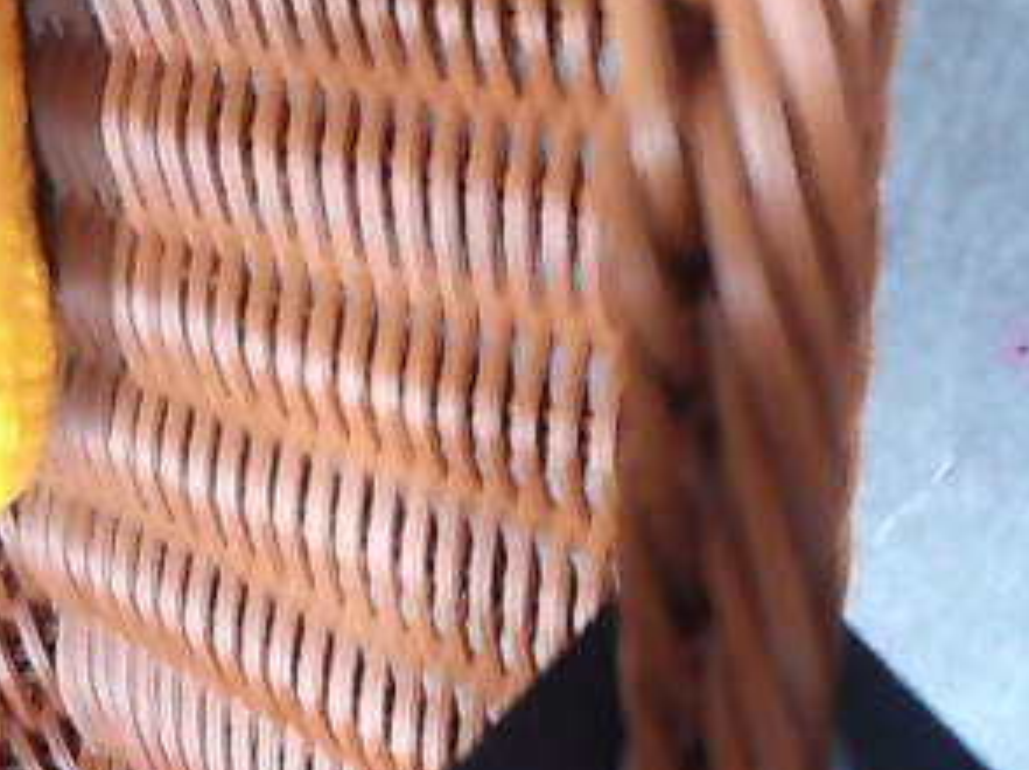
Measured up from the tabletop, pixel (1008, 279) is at 0 millimeters.
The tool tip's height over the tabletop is 171 millimeters.
